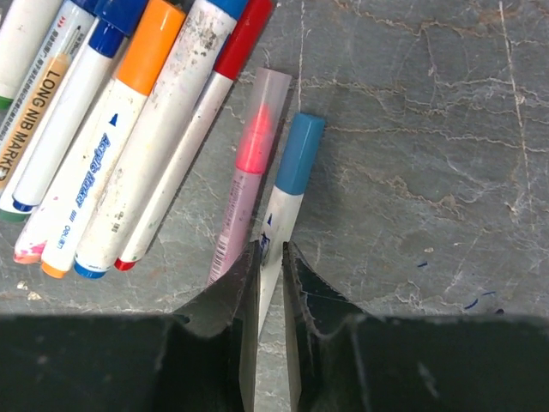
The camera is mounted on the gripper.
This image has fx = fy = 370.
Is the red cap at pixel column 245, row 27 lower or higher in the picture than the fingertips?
Higher.
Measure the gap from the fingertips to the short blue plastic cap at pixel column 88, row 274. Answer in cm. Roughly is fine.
7
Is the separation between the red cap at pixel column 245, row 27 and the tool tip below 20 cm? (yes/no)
Yes.
